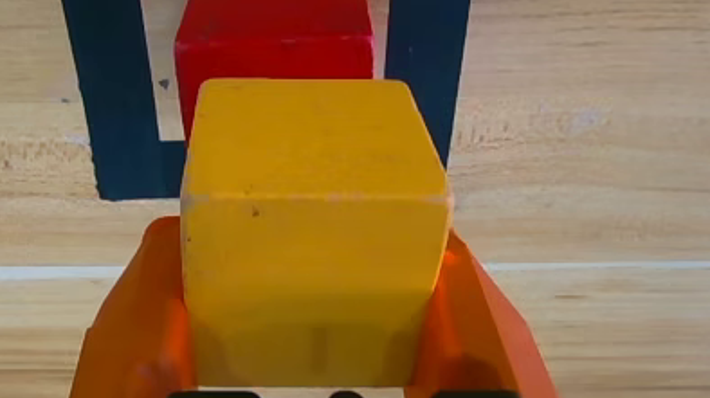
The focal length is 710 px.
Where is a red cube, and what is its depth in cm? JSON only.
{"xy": [253, 26], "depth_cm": 14.4}
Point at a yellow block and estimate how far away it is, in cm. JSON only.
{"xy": [316, 197], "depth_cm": 10.1}
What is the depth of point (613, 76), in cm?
18.4
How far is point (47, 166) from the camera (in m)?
0.206
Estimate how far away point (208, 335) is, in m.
0.116
